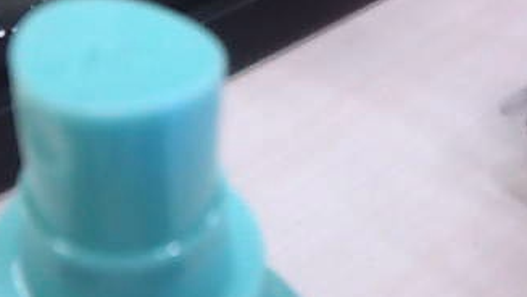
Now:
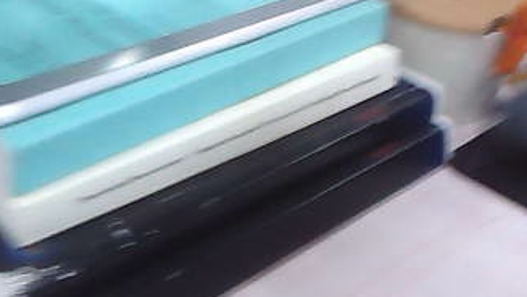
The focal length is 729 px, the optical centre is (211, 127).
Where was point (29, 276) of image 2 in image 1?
out of view
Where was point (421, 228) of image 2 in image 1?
[455, 11]
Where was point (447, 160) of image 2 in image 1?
out of view
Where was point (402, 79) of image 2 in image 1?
out of view
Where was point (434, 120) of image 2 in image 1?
out of view
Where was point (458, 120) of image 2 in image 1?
out of view
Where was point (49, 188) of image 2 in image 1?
out of view
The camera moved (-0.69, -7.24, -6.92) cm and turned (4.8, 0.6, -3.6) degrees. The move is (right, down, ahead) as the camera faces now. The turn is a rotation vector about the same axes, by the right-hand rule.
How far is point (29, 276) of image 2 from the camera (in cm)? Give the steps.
Same point in image 1: out of view, so can't triangulate
Depth by eye ≈ 28.6 cm
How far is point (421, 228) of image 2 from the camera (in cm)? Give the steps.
Same point in image 1: (455, 11)
Lens distortion: small
Corrected for the turn = (455, 11) rotated by (-4.8, -0.6, 3.6) degrees = (449, 88)
Shift in y = 88 - 228 = -140 px
Pixels from centre = 88 - 127 = -39 px
Depth = (focal length * move down - pixels from centre * move ahead) / shift = (729 * (-7.24) - (-39) * (-6.92)) / (-140) = (-5277.96 - 269.88) / (-140) = -5547.84 / (-140) = 39.6 cm
